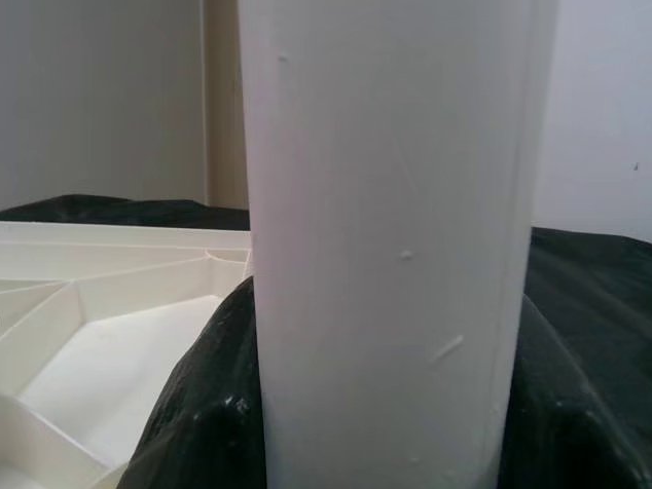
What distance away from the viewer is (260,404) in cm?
6.0

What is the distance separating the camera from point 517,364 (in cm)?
5.9

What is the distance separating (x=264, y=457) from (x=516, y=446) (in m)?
0.035

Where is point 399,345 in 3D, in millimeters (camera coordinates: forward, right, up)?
(54, 9, -13)

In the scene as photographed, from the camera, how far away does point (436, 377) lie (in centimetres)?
5.5

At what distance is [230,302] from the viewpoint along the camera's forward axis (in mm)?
72

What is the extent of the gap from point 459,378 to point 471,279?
0.013 m

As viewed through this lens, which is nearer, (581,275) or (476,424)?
(476,424)

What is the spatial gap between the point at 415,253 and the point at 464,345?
1.4 centimetres

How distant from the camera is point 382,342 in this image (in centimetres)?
5.4

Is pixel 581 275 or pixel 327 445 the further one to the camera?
pixel 581 275

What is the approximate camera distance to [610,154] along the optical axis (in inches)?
18.98

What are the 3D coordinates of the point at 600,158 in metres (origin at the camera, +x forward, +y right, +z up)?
(0.484, 0.321, 0.101)

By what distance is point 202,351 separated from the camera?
0.063m

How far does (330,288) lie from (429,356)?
0.016 meters

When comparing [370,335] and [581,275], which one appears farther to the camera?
[581,275]

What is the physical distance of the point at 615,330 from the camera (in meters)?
0.275

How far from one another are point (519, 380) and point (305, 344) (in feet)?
0.098

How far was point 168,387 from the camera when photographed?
0.198ft

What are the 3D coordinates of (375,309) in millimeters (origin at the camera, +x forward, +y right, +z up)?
(53, 6, -8)

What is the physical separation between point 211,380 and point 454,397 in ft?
0.108
